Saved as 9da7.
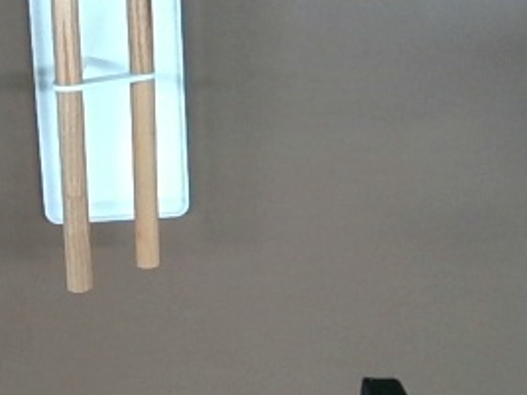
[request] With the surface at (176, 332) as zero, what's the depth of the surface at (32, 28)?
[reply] -3.7 inches
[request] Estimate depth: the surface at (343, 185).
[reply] 23.2 inches
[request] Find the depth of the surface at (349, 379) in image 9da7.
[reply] 25.0 inches
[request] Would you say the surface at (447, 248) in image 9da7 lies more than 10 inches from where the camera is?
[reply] Yes
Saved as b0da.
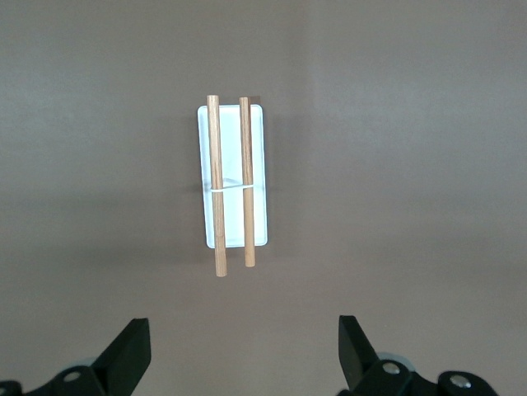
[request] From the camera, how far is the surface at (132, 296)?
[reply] 22.2 inches
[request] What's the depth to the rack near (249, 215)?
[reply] 18.3 inches
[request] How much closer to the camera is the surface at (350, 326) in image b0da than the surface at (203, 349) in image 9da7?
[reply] 18.5 inches
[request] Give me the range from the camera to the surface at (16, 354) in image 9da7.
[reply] 22.8 inches
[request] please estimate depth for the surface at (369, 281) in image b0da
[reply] 23.5 inches
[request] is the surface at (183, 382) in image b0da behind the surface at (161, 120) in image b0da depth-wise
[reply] Yes
